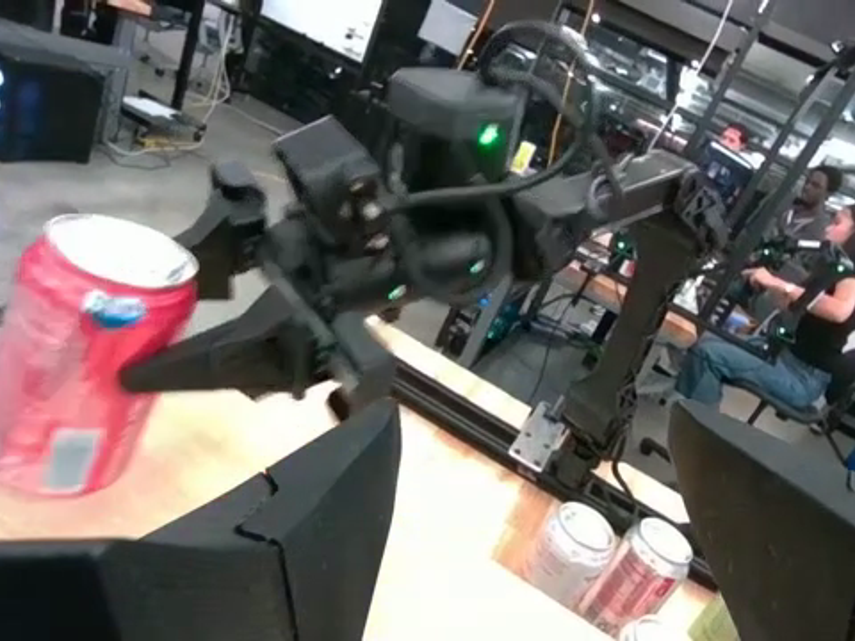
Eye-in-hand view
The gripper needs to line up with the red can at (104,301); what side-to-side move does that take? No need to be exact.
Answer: 16 cm left, approximately.
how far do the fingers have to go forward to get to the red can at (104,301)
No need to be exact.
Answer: 12 cm ahead.
